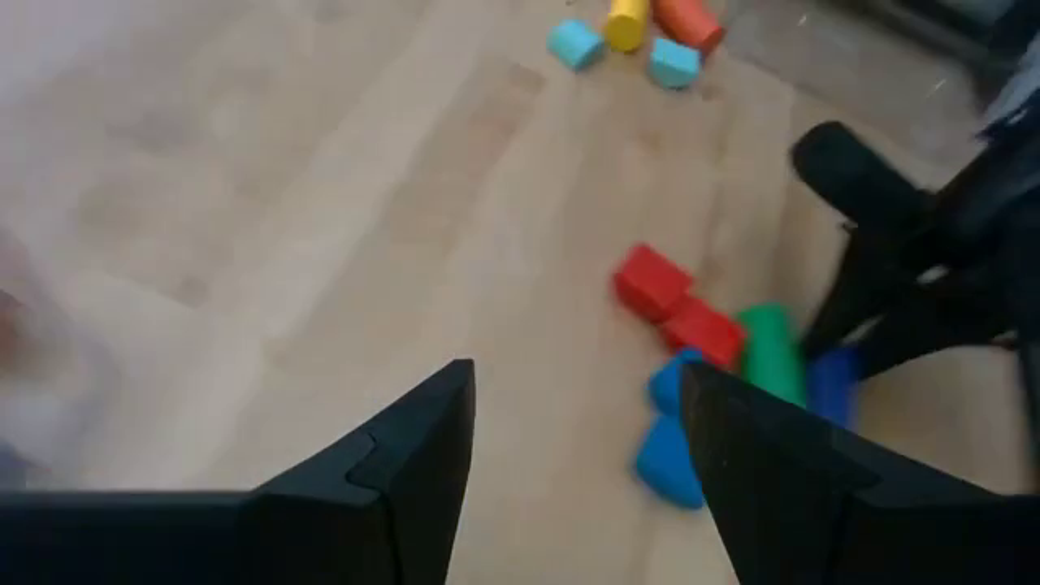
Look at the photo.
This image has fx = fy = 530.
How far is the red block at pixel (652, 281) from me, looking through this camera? about 11.3 inches
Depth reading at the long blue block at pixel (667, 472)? about 9.4 inches
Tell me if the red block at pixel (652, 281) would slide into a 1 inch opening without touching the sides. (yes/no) no
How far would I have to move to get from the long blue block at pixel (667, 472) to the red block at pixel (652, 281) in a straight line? about 3.9 inches
